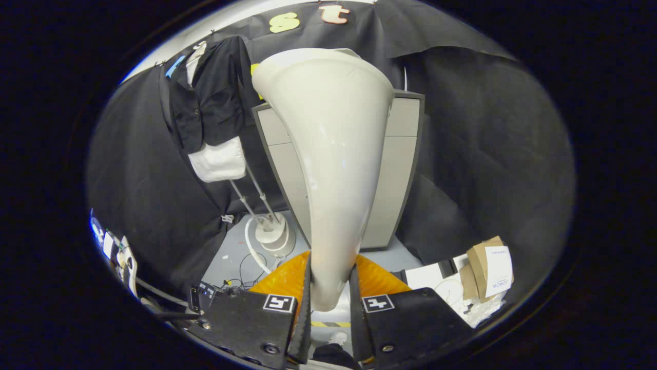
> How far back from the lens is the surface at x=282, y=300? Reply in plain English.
Looking through the camera, the surface at x=282, y=300 is about 2.3 in away.
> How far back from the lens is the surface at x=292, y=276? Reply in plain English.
Looking through the camera, the surface at x=292, y=276 is about 3.7 in away.
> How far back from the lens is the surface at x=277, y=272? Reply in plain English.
Looking through the camera, the surface at x=277, y=272 is about 3.9 in away.
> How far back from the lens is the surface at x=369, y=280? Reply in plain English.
Looking through the camera, the surface at x=369, y=280 is about 3.5 in away.
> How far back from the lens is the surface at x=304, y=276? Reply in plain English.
Looking through the camera, the surface at x=304, y=276 is about 3.8 in away.
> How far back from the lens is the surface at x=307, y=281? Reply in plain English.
Looking through the camera, the surface at x=307, y=281 is about 3.5 in away.
